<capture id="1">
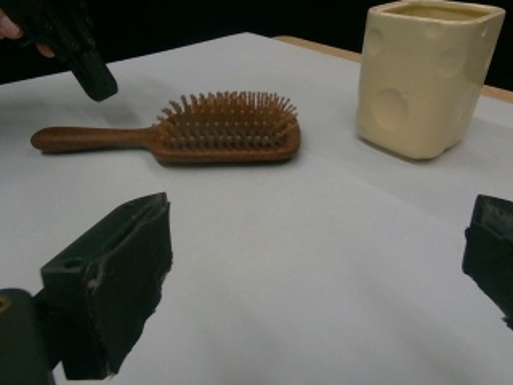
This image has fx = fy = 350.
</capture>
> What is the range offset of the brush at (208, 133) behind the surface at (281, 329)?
0.121 m
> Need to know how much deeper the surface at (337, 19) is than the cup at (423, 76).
1.212 m
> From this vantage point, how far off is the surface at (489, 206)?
0.080 m
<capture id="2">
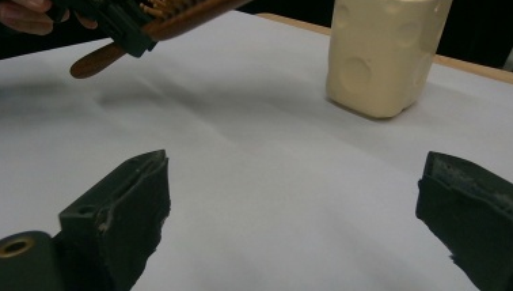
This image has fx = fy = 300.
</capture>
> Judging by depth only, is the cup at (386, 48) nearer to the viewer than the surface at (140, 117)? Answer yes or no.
yes
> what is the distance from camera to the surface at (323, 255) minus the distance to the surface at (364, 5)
-0.066 m
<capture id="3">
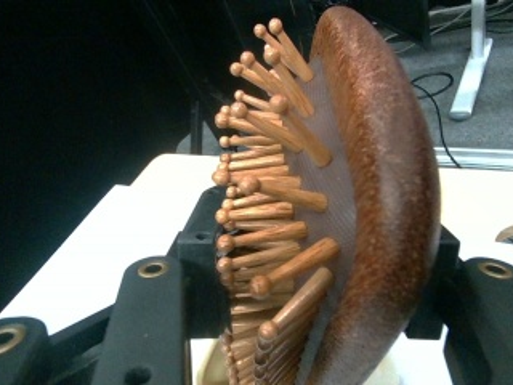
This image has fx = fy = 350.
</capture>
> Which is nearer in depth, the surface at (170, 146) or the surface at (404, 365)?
the surface at (404, 365)
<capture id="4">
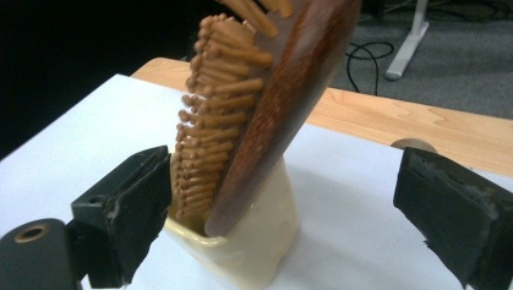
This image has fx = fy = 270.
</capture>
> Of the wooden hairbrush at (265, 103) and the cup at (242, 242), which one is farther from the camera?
the cup
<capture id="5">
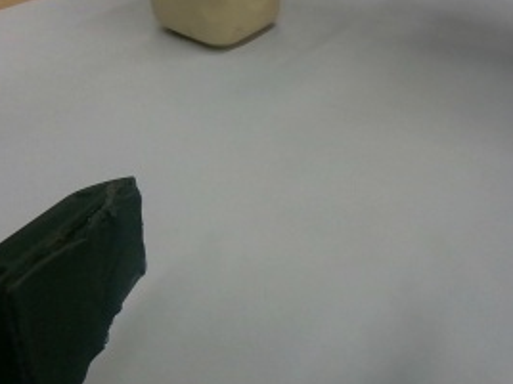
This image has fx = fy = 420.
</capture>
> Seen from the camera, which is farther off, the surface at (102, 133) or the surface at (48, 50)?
the surface at (48, 50)
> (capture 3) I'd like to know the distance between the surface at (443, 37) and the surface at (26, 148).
1.758 m
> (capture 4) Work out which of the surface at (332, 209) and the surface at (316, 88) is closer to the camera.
the surface at (316, 88)
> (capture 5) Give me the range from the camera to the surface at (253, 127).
0.253 m
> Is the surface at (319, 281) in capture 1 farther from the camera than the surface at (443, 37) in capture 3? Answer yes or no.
no
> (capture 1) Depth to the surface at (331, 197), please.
0.254 m
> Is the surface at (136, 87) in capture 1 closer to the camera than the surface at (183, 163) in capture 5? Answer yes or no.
no
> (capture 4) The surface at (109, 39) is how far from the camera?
1.136 m
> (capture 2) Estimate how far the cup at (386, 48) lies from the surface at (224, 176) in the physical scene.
0.169 m
